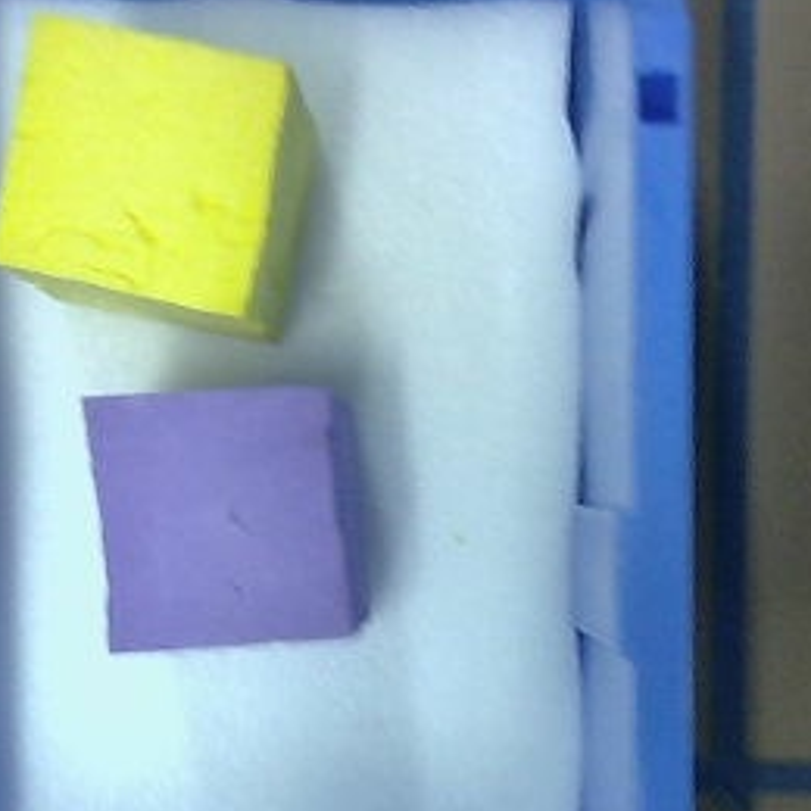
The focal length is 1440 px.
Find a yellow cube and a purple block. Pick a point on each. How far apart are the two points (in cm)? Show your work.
Yellow cube: pixel (160, 160), depth ≈ 33.4 cm
Purple block: pixel (229, 488), depth ≈ 33.6 cm
Difference in the image plane ≈ 7.7 cm
Depth difference = 33.6 - 33.4 = 0.2 cm
Straight-line distance = √(difference in the image plane² + depth difference²) = √(7.7² + 0.2²) = 7.7 cm
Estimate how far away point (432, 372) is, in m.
0.395
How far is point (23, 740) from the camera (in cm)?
39.9
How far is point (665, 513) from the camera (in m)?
0.296
